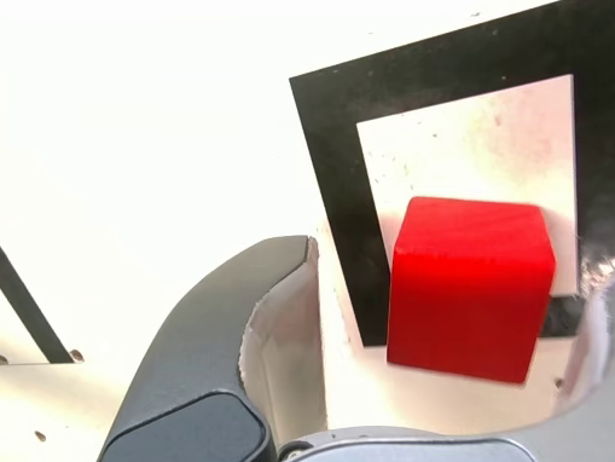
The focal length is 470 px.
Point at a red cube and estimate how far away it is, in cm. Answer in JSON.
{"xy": [469, 289], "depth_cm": 12.1}
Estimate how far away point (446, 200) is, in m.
0.151
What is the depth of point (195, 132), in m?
0.167
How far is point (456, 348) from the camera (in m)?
0.132
